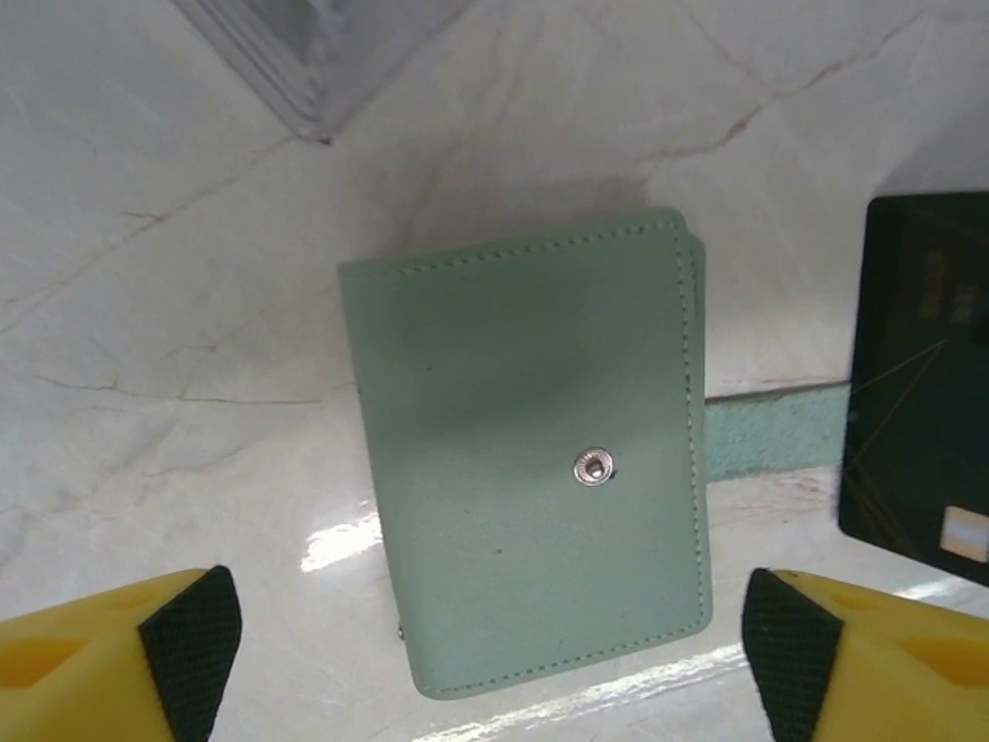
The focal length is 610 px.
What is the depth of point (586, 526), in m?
0.14
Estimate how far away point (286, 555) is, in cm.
15.0
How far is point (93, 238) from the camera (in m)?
0.13
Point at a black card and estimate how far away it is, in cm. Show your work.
Location: (915, 478)
Endpoints: (914, 197), (914, 558)
Span in the image = 558 - 197 = 361 px
Actual span ≈ 8.5 cm
Distance from the camera = focal length × actual span / span in the image = 610 × 8.5 / 361 = 14.4 cm
